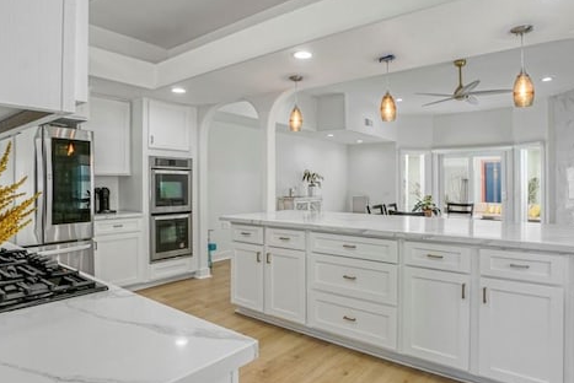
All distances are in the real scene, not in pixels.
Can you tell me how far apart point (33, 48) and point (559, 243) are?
226 cm

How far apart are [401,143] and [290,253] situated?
5436 mm

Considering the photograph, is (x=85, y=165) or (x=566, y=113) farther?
(x=566, y=113)

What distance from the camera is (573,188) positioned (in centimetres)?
511

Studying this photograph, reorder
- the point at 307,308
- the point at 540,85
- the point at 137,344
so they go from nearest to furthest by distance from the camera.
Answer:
the point at 137,344 → the point at 307,308 → the point at 540,85

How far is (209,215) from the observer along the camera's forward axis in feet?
18.9

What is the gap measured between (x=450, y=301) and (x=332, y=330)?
919 mm

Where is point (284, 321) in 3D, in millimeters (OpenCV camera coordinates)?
(-16, 1065, 3198)

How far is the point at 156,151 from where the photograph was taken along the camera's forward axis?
4455 millimetres

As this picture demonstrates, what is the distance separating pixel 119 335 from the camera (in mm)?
908

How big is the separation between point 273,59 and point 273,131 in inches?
53.1

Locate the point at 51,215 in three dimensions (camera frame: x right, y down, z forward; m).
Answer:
(-2.01, 0.20, 3.37)

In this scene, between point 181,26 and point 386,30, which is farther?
point 181,26

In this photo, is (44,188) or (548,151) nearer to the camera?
(44,188)

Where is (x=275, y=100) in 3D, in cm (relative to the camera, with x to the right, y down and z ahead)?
(-11, -97, 402)

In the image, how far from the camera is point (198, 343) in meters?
0.86

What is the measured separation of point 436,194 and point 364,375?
19.6 ft

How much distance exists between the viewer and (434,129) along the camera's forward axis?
25.1 feet

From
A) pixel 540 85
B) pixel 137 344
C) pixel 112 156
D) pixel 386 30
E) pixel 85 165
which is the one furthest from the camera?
pixel 540 85

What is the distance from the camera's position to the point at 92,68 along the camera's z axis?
3388 millimetres

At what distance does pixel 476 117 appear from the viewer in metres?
7.11

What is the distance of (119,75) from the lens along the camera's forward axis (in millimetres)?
3628

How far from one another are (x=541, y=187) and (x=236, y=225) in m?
5.51
